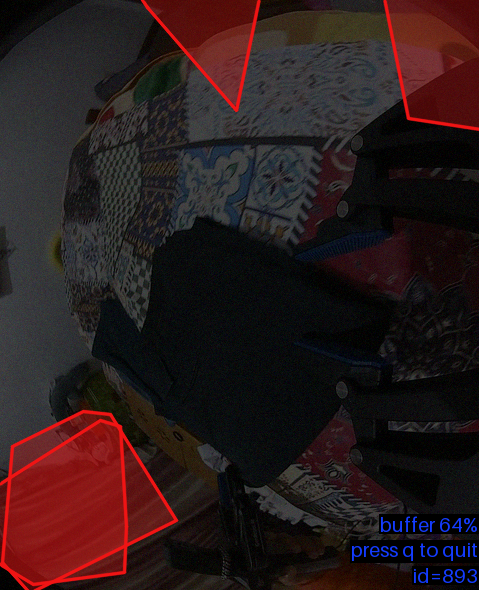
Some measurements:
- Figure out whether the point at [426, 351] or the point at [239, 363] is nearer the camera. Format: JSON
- {"result": "point at [426, 351]"}
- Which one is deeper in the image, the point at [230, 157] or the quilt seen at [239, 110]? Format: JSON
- {"result": "point at [230, 157]"}
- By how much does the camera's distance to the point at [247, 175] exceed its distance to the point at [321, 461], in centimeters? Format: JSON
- {"result_cm": 5.0}
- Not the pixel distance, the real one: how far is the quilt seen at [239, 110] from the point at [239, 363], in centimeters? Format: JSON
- {"result_cm": 23.0}
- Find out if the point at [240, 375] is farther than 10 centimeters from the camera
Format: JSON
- {"result": true}
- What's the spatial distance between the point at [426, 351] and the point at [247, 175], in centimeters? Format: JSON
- {"result_cm": 20.6}
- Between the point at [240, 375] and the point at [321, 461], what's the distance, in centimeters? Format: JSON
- {"result_cm": 10.1}
